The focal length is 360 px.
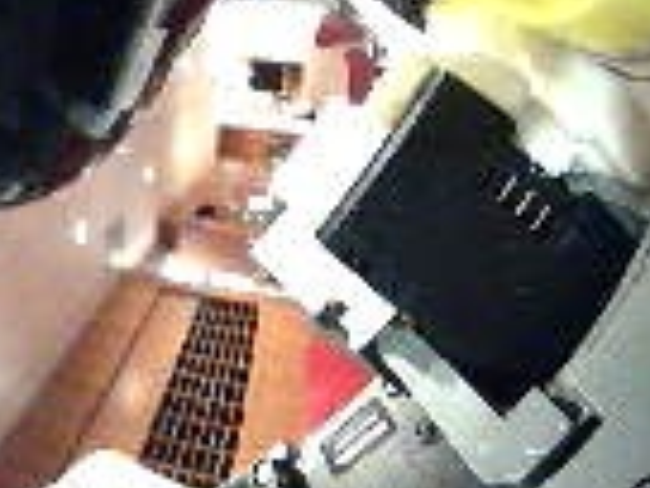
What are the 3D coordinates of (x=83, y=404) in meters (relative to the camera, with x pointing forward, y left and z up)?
(2.783, 2.174, -1.626)

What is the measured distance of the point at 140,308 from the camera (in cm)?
418.9

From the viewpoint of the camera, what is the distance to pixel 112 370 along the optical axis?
10.669 ft

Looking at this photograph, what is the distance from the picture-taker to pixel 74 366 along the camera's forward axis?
3080 millimetres

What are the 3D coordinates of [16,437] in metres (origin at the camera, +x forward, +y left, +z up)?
(2.174, 2.524, -1.843)

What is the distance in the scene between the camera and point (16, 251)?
216.5 cm

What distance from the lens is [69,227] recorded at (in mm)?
2966

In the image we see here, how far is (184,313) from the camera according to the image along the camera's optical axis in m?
4.436

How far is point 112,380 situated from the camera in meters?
3.172

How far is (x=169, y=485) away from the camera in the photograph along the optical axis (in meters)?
0.485

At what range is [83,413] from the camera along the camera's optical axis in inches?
106.19

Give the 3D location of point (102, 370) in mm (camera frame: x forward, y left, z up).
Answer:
(3202, 2220, -1402)
